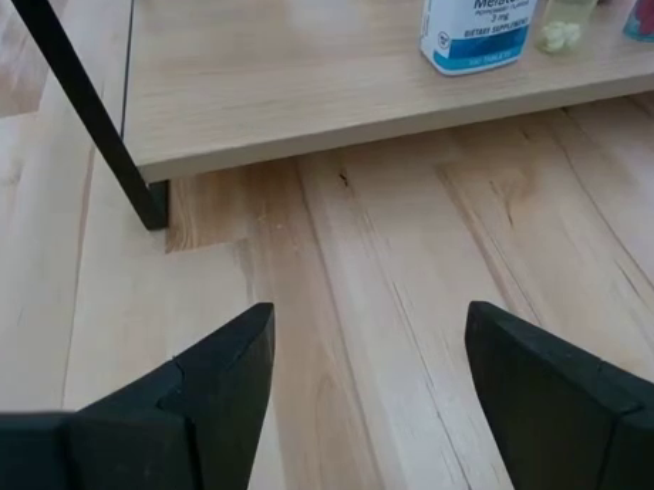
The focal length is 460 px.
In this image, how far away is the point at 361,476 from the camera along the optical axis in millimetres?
175

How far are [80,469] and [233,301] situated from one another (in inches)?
7.29

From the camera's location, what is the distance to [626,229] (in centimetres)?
23.7

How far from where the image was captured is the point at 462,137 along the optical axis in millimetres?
286

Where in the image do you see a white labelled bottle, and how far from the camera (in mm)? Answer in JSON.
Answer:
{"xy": [478, 26], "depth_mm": 219}

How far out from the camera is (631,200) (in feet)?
0.815

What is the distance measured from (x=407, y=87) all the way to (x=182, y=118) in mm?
117

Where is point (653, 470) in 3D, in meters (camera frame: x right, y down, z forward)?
(0.037, 0.026, 0.051)

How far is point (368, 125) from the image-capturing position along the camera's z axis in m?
0.230

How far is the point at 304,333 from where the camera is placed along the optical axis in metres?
0.212

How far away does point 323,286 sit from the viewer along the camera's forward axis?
22.7 centimetres

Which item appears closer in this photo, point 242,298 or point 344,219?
point 242,298

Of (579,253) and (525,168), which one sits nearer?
(579,253)

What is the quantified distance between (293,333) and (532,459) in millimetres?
144

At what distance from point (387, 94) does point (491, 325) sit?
0.176 m

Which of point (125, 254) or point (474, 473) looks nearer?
point (474, 473)

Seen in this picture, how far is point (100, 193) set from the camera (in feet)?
0.889

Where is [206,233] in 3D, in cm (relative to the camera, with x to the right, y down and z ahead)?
(-6.4, -0.6, 25.0)
